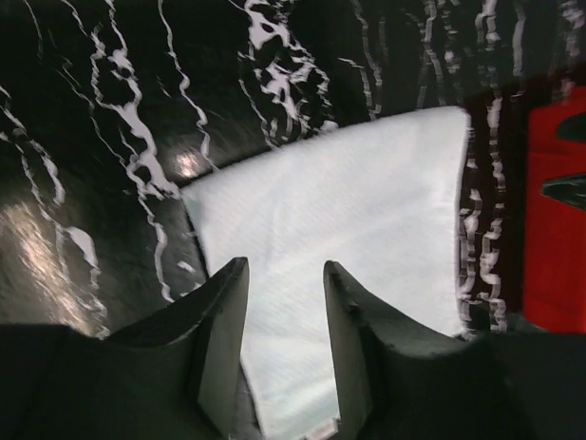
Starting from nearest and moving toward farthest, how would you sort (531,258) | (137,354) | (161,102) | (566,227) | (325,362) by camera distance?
(137,354), (161,102), (325,362), (566,227), (531,258)

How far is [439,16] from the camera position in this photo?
0.990ft

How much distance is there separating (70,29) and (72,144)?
6.0 centimetres

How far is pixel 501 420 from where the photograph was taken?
0.103ft

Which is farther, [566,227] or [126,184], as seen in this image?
[566,227]

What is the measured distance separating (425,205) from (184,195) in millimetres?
214

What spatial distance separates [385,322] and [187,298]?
5.0cm

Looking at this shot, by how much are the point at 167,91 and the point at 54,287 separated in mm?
134

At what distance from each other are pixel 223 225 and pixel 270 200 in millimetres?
38

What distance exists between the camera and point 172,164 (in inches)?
9.10

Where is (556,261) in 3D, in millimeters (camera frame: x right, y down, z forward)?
(283, 45, 396)

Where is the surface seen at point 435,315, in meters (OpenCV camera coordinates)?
(0.145, 0.097, 0.377)

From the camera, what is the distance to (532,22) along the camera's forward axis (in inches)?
13.99

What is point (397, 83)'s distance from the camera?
0.297 m

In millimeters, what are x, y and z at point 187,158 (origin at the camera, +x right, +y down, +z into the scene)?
(-67, -39, 235)

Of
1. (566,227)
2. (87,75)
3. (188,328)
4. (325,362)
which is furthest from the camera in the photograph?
(566,227)

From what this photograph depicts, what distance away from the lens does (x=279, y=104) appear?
255mm

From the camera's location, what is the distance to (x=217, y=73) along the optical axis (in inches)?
9.12

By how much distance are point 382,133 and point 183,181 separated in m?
0.162

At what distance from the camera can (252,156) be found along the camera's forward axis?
0.835 ft

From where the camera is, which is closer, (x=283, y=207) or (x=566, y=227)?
(x=283, y=207)

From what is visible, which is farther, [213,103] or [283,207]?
[283,207]

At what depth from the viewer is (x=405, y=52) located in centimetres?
29.5
